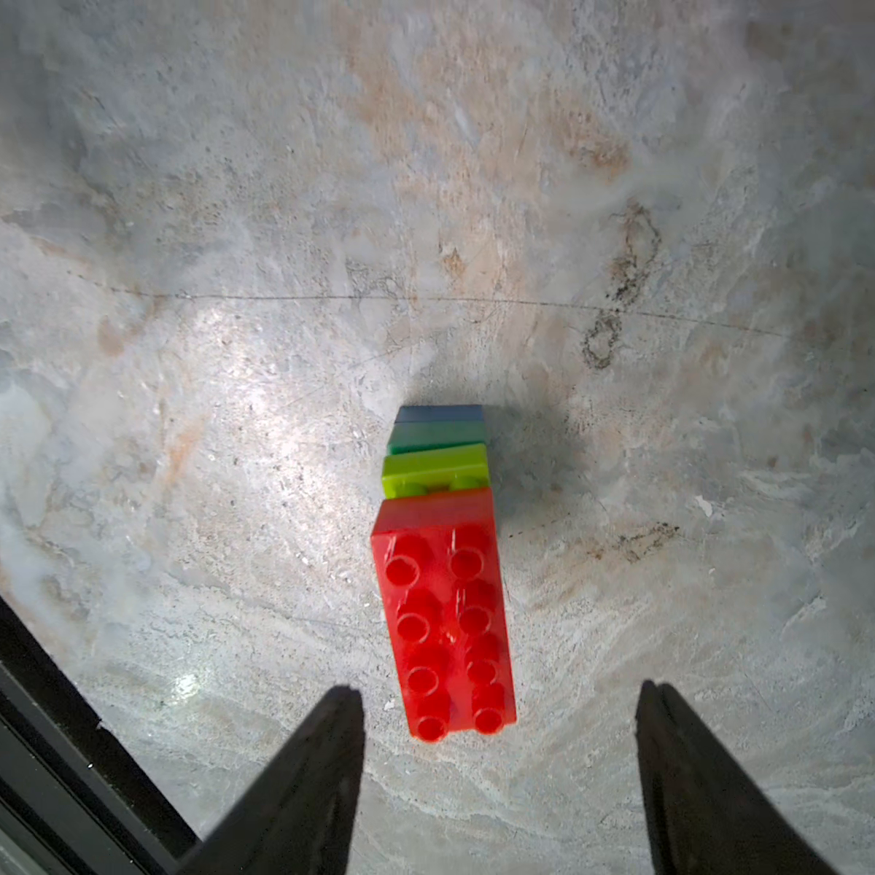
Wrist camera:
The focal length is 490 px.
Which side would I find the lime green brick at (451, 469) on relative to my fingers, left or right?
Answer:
My answer: left.
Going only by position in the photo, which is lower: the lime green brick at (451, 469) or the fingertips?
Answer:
In the photo, the fingertips appear lower than the lime green brick at (451, 469).
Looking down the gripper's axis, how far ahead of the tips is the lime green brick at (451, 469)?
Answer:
Around 63 mm to go.
